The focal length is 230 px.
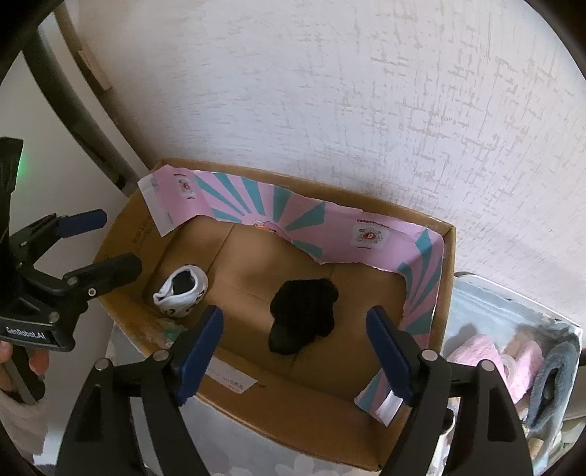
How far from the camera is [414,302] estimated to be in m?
0.177

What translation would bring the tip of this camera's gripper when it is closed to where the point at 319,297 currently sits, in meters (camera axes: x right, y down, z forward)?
(0.025, 0.012, 0.084)

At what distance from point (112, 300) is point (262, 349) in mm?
173

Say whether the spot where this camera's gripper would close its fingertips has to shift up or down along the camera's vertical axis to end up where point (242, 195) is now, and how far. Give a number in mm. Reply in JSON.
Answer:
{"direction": "up", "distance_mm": 90}

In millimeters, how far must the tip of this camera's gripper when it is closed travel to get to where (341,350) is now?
102

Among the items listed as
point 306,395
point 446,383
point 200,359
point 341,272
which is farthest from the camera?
point 341,272

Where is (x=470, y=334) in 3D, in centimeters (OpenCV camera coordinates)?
(18.4, 9.0, 16.6)

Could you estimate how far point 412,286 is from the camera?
0.638ft

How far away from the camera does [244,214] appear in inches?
10.05

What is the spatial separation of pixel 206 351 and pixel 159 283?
0.756 feet

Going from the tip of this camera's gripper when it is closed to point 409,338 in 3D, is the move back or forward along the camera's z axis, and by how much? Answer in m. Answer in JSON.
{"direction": "back", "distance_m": 0.050}

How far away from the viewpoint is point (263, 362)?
0.671 feet

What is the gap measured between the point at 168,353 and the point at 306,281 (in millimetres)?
170

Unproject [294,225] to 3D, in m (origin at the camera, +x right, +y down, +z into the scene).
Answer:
(0.001, -0.022, 0.224)

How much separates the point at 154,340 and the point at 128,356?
0.157m

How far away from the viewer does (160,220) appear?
260 mm

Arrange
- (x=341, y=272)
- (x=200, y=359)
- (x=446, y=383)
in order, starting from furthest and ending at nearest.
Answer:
(x=341, y=272) → (x=200, y=359) → (x=446, y=383)

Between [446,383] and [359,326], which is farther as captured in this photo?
[359,326]

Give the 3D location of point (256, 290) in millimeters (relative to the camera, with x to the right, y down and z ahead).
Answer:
(-39, 46, 236)

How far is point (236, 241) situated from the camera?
0.271 metres

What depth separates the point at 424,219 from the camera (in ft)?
0.500

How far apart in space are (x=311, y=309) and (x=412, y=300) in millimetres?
97

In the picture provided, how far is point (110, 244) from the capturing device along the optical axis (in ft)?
0.677

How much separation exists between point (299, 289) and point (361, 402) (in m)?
0.127

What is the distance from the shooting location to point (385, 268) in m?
0.220

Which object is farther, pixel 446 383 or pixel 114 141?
pixel 114 141

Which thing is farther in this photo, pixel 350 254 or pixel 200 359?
pixel 350 254
